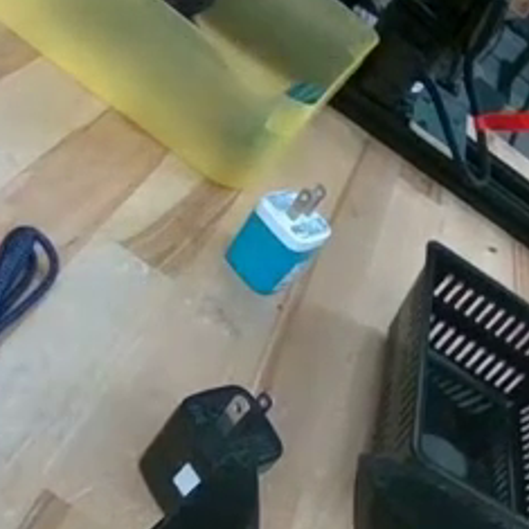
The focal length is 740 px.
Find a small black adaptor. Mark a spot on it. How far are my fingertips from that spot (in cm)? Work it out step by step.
Where the fingertips would meet: pixel (321, 491), depth ≈ 10.9 cm
Small black adaptor: pixel (217, 437), depth ≈ 24.0 cm
Ahead = object depth - fingertip depth = 24.0 - 10.9 = 13.1 cm
Right of the fingertips ≈ -2.1 cm
Down from the fingertips ≈ 0.5 cm
Total distance = sqrt(ahead^2 + right^2 + down^2) = sqrt(13.1^2 + (-2.1)^2 + 0.5^2) = 13.3 cm
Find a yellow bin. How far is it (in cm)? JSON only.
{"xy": [221, 79], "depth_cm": 36.6}
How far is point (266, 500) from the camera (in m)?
0.285
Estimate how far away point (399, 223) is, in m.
0.487
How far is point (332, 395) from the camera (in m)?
0.345
